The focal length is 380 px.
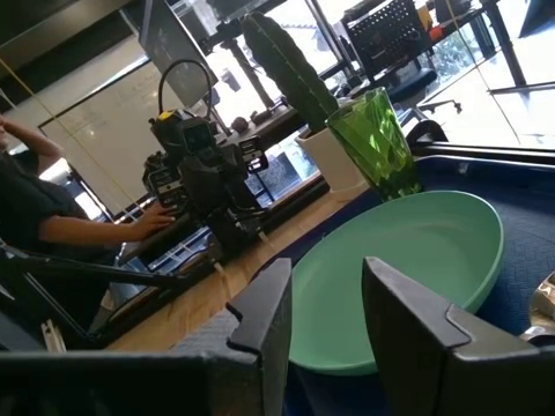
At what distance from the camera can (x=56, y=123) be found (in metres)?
3.081

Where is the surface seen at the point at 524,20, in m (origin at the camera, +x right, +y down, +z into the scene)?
(2.465, -1.877, 3.625)

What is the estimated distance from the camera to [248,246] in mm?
776

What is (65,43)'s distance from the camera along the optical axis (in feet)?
11.257

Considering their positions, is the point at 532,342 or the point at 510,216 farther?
the point at 510,216

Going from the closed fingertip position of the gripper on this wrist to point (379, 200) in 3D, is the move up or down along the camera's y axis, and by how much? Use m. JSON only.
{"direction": "up", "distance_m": 0.031}

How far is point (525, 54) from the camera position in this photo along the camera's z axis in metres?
3.489

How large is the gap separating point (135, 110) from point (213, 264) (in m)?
2.816

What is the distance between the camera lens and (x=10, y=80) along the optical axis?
3341 mm

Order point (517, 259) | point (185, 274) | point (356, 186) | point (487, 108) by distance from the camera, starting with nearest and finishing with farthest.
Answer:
point (517, 259)
point (356, 186)
point (185, 274)
point (487, 108)

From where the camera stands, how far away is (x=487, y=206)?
0.351 meters

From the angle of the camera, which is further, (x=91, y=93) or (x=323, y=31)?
(x=323, y=31)

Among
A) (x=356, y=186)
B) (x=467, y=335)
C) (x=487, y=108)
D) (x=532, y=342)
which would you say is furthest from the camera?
(x=487, y=108)

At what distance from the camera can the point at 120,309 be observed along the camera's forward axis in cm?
84.3

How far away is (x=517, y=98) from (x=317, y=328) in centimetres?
328.1

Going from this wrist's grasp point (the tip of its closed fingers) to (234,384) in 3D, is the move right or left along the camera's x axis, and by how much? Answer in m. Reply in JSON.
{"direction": "left", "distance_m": 0.019}

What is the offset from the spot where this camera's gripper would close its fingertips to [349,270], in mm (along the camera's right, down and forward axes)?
(74, 58, 350)

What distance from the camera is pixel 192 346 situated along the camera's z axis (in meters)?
0.059

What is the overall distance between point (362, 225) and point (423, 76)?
3440 mm

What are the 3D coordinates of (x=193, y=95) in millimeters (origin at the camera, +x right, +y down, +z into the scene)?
(-304, -411, 1382)

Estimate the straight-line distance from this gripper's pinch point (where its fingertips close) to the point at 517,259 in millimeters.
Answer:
299

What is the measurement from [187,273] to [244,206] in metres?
0.187

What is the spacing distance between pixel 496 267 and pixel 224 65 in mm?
1599

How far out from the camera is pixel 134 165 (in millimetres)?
3264

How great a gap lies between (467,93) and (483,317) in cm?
380.2

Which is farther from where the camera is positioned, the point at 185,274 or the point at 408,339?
the point at 185,274

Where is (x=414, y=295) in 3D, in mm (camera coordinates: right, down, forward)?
(29, 19, 79)
